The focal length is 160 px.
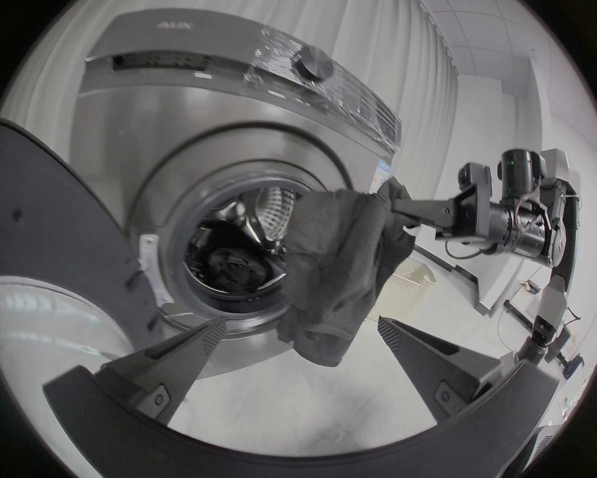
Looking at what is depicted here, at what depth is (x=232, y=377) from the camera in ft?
1.37

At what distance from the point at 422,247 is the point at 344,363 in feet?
7.61

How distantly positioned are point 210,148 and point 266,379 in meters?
0.67

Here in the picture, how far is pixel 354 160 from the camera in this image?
0.29 m

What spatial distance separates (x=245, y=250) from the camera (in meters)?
0.50

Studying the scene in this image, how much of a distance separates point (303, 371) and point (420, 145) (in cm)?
180.7

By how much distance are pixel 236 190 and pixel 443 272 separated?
2.59 metres

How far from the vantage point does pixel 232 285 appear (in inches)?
14.72

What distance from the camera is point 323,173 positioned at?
27.6cm

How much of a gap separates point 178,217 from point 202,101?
0.15 meters

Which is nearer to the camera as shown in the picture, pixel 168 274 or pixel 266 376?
pixel 168 274

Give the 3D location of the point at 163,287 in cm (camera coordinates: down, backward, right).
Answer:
(7.9, -20.6, -21.8)

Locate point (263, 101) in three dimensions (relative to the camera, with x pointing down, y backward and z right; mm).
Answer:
(-170, -161, -44)

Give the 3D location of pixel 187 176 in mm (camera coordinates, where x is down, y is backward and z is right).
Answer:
(-77, -168, -138)

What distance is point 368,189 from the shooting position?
35.0 centimetres

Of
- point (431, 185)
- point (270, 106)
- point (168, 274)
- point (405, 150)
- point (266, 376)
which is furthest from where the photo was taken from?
point (431, 185)

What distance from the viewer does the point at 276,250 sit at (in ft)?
2.23

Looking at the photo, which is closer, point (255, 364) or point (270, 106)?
point (270, 106)

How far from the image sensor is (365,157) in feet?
0.98

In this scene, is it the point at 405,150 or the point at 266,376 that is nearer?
the point at 266,376

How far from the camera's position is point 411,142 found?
100.4cm

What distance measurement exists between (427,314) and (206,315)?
1.34 meters

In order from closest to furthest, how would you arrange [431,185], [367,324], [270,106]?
[270,106]
[367,324]
[431,185]
